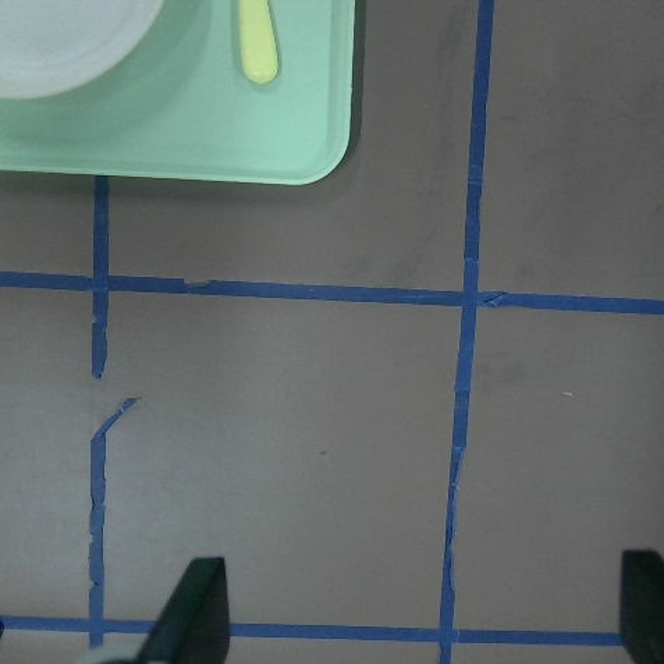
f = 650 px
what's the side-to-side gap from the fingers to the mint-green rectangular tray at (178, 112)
13.6cm left

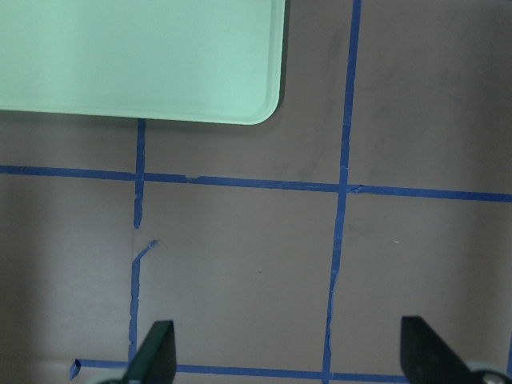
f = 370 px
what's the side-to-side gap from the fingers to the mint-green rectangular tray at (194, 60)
8.6cm left

